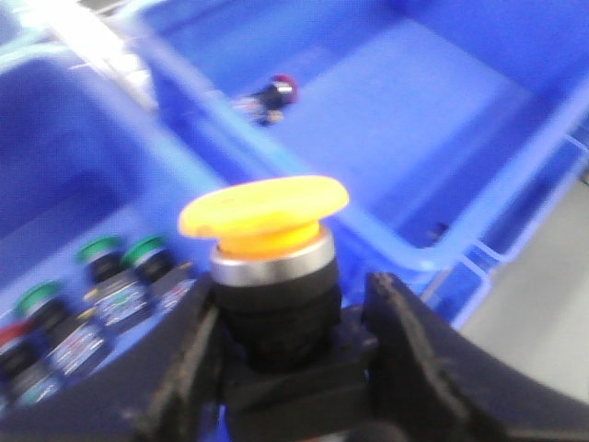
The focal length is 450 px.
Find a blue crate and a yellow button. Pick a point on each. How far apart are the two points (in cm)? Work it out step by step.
Blue crate: pixel (438, 105), depth ≈ 57.0 cm
Yellow button: pixel (267, 218), depth ≈ 8.0 cm
Difference in the image plane ≈ 22.2 cm
Depth difference = 57.0 - 8.0 = 49.0 cm
Total distance = √(difference in the image plane² + depth difference²) = √(22.2² + 49.0²) = 53.8 cm
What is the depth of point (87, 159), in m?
0.422
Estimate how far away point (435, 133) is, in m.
0.544
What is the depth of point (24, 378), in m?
0.334
